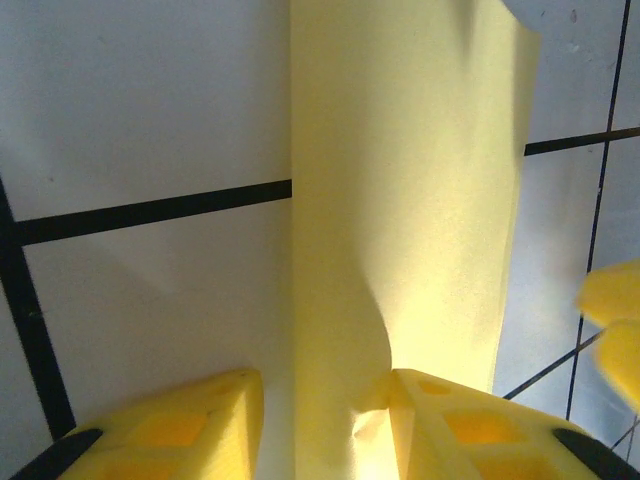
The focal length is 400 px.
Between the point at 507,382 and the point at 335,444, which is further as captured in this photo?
the point at 507,382

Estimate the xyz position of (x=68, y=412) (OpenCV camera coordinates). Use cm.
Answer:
(-4.6, 3.1, 7.2)

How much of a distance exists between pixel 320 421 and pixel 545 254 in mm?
110

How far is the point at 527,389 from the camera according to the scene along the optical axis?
170 mm

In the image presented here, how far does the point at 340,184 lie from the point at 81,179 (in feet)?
0.166

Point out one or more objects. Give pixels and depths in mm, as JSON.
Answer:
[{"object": "paper", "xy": [409, 180], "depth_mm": 100}]

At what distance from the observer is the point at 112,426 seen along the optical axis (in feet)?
0.214

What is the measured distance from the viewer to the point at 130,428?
6.5 centimetres

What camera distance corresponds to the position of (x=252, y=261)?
0.086 m

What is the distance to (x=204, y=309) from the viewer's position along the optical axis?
3.22 inches

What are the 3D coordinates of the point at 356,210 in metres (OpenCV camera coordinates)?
(0.009, -0.007, 0.093)

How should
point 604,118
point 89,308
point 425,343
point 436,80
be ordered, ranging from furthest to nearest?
point 604,118 → point 425,343 → point 436,80 → point 89,308

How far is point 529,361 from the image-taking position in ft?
0.543

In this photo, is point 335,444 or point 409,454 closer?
point 409,454

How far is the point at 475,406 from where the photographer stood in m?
0.072

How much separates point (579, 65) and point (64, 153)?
15.9 cm

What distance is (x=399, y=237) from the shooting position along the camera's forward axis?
0.337ft

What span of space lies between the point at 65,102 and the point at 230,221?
0.034m
